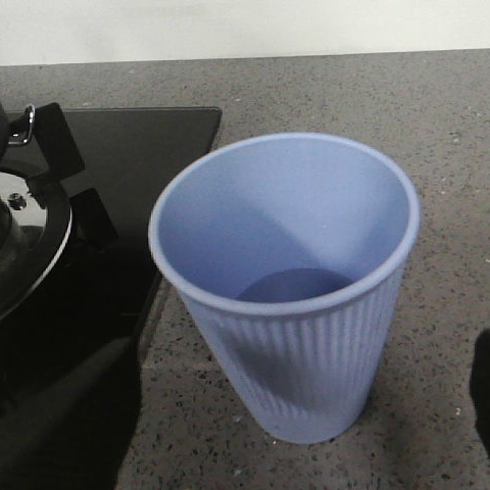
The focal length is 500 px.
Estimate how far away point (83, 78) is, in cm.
46.7
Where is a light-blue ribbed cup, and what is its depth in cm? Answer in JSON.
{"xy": [282, 237], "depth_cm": 21.2}
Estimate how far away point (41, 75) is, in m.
0.475
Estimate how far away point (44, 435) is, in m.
0.092
